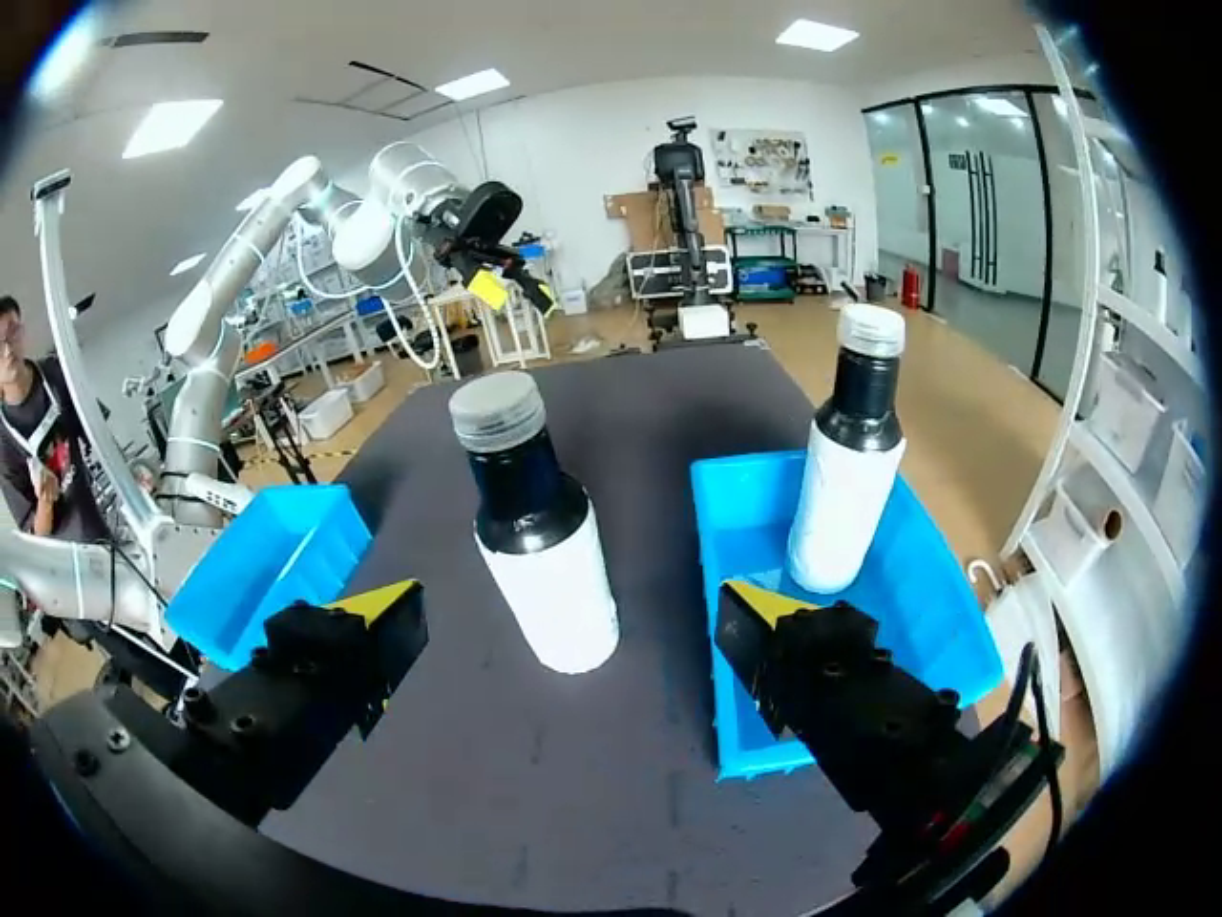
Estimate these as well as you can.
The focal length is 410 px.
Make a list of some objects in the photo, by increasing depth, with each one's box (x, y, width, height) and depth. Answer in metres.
- black and white bottle: [449, 373, 170, 301]; 0.184 m
- black and white bottle: [789, 304, 118, 290]; 0.193 m
- white plastic bin: [300, 388, 53, 53]; 2.462 m
- black trash can: [451, 334, 34, 44]; 2.762 m
- red fire extinguisher: [901, 264, 19, 45]; 2.792 m
- white plastic bin: [348, 361, 38, 44]; 2.887 m
- black trash can: [865, 273, 23, 31]; 3.081 m
- white pegboard: [710, 128, 103, 71]; 3.117 m
- cardboard box: [605, 187, 121, 65]; 3.349 m

